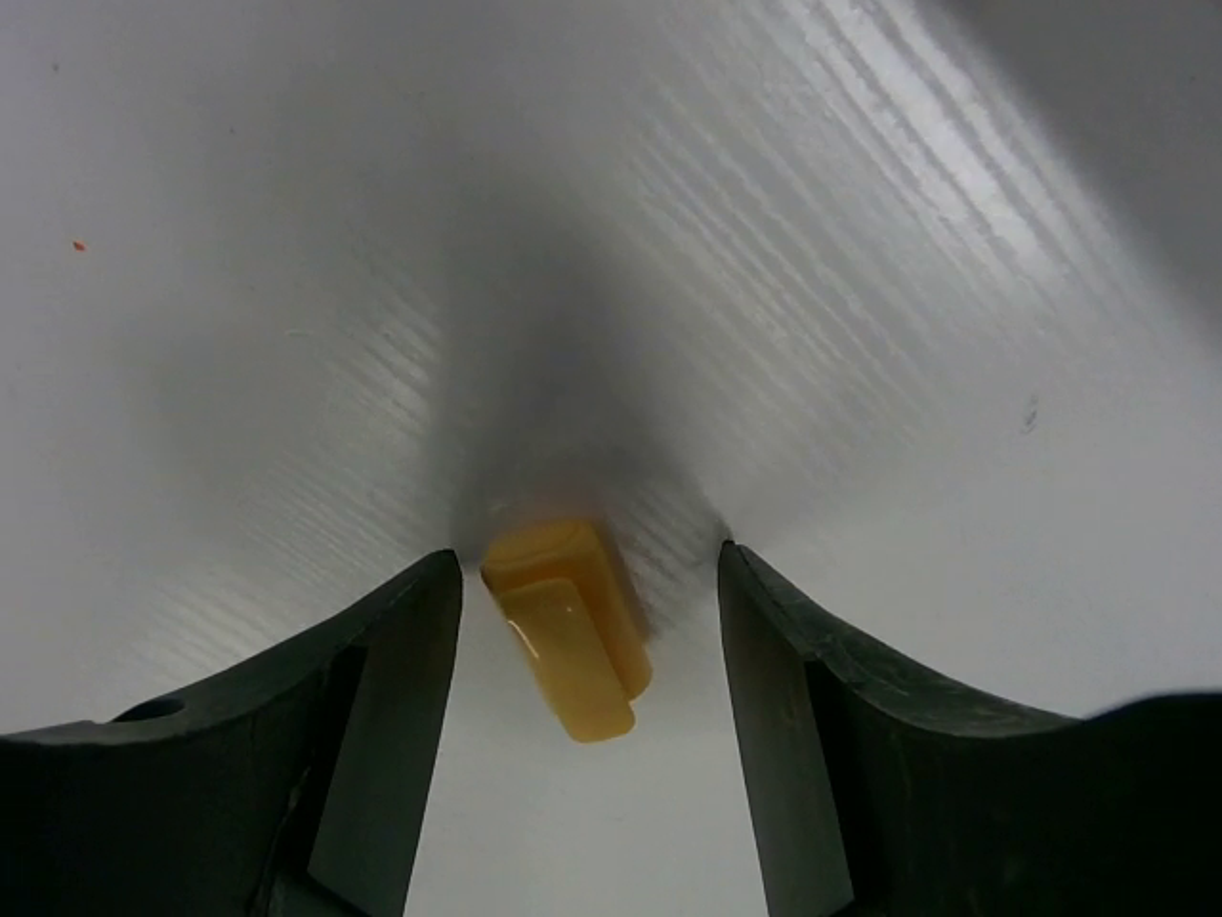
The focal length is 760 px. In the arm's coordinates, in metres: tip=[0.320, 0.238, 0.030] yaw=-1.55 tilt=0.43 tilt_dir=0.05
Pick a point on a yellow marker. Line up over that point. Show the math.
Yellow marker: pixel (554, 581)
Where the gripper would land: (588, 561)
Gap right in the image ≈ -0.005 m
Gap up in the image ≈ 0.001 m
Image right, in the arm's axes = (cos(yaw), sin(yaw)) = (cos(-1.55), sin(-1.55)) = (0.021, -1.000)
Image up, in the arm's axes = (-sin(yaw), cos(yaw)) = (1.000, 0.021)
Move = gap right * image right + gap up * image up = -0.005 * (0.021, -1.000) + 0.001 * (1.000, 0.021) = (0.001, 0.005) m
Target = tip + move = (0.320, 0.238) + (0.001, 0.005) = (0.321, 0.243) m
Length of the move = sqrt(0.001^2 + 0.005^2) = 0.005 m
Lined up to begin with (within 0.02 m)? 0.005 < 0.02, so yes
